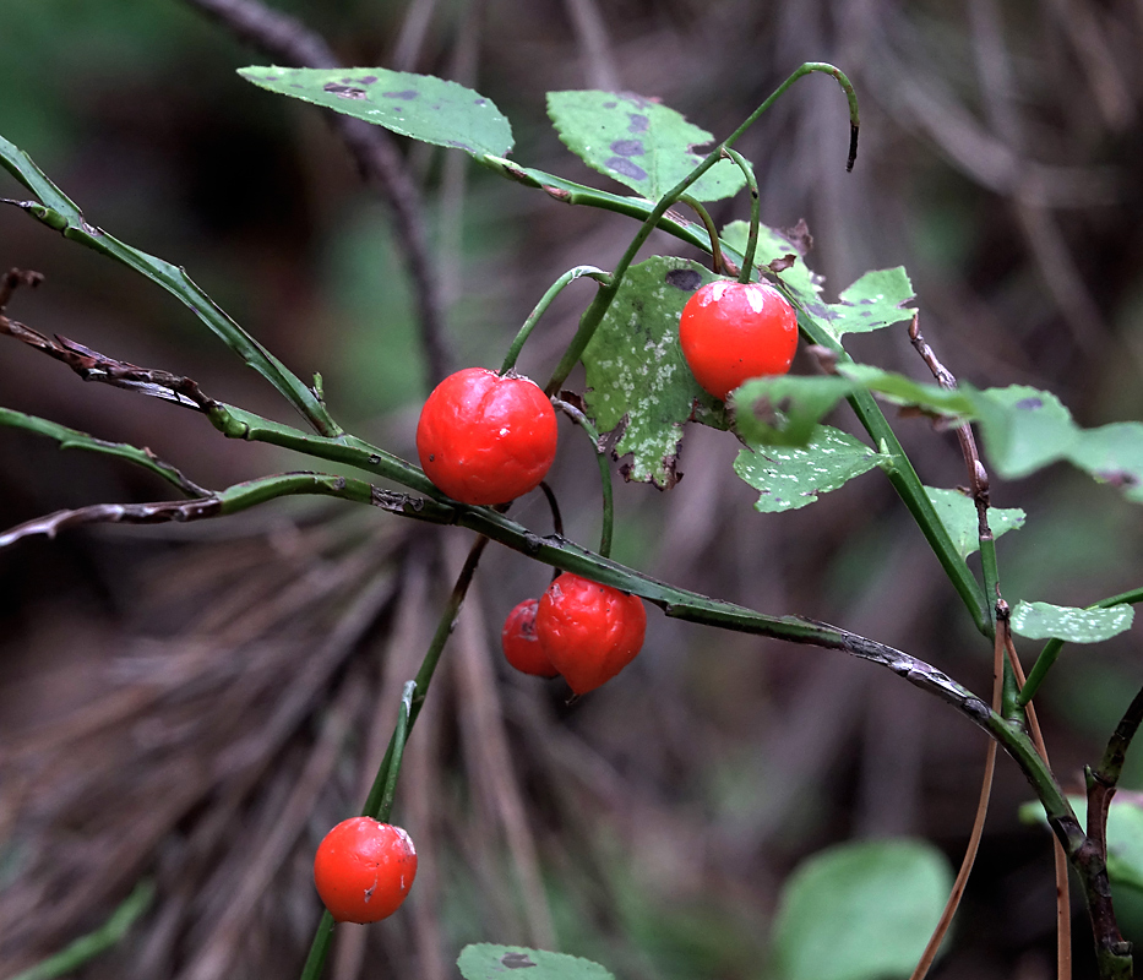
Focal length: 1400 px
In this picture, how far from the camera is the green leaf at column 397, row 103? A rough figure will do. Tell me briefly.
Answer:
About 10 centimetres from the camera.
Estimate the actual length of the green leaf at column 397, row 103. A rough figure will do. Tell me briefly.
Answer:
Around 2 centimetres long.
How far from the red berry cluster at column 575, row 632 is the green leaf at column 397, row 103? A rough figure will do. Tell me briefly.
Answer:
Estimated: 4 centimetres.
